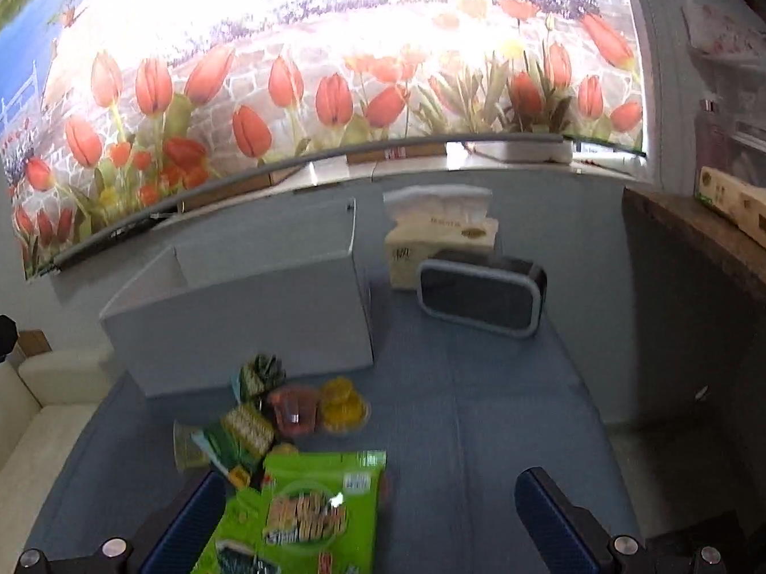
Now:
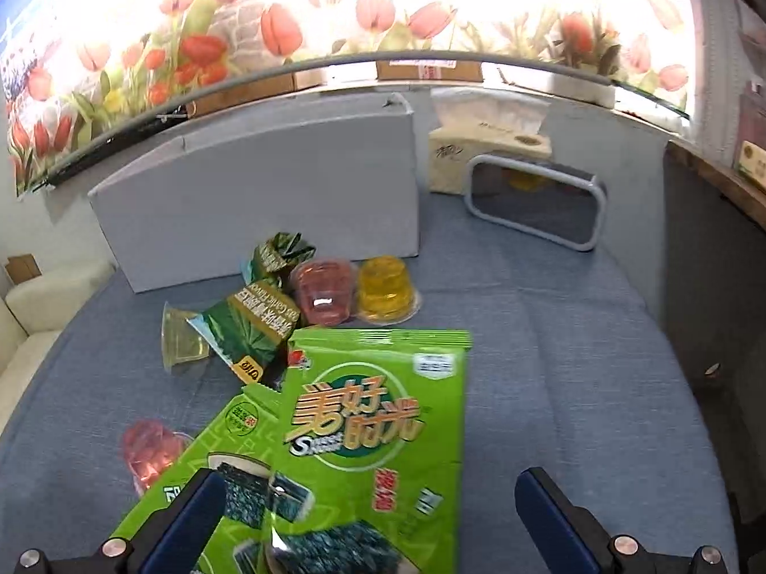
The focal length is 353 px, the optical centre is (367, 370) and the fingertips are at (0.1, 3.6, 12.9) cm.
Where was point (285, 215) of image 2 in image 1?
[263, 336]
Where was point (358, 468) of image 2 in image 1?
[308, 552]
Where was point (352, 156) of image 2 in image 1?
[309, 294]
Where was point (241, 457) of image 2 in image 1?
[237, 540]
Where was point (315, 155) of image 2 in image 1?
[279, 295]
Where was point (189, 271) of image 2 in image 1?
[189, 382]
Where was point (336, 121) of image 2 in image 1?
[296, 266]
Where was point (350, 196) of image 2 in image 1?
[311, 324]
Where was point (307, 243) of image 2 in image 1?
[280, 366]
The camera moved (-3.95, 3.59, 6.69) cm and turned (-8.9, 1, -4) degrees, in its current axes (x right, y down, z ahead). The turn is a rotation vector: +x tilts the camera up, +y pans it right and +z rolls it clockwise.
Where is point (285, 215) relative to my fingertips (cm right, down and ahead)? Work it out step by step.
In image 1: (263, 336)
Lens distortion: too large to triangulate
Estimated depth ≈ 24.8 cm
Right of the camera ≈ -6.3 cm
Down from the camera ≈ -12.0 cm
Offset = (right, down, depth) - fingertips = (-6.3, -12.0, 24.8) - (0.1, 3.6, 12.9) = (-6.4, -15.6, 11.9) cm
Between the fingers? no
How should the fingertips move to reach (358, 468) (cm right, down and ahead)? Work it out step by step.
In image 1: (308, 552)
Lens distortion: too large to triangulate
Estimated depth ≈ 12.3 cm
Right of the camera = (x - centre x) × depth / focal length = (358 - 367) × 12.3 / 353 = -0.3 cm
Down from the camera = (y - centre y) × depth / focal length = (468 - 370) × 12.3 / 353 = 3.4 cm
Offset = (right, down, depth) - fingertips = (-0.3, 3.4, 12.3) - (0.1, 3.6, 12.9) = (-0.4, -0.2, -0.6) cm
Between the fingers? yes
